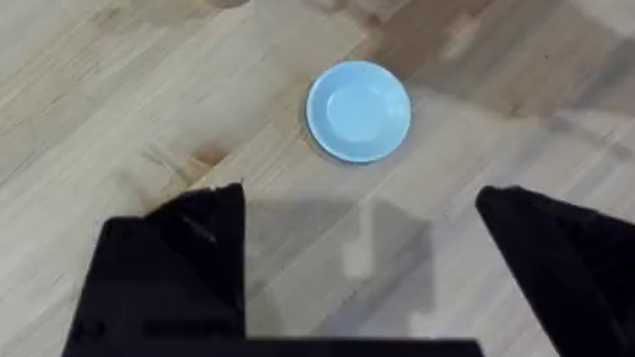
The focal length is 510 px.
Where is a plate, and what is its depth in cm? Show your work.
Location: (357, 100)
Edges: (306, 111), (410, 111)
Span in the image = 410 - 306 = 104 px
Actual span: about 7.9 cm
Depth = focal length * actual span / span in the image = 510 * 7.9 / 104 = 38.7 cm
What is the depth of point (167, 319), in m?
0.110
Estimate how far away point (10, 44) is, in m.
0.401
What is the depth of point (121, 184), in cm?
38.5
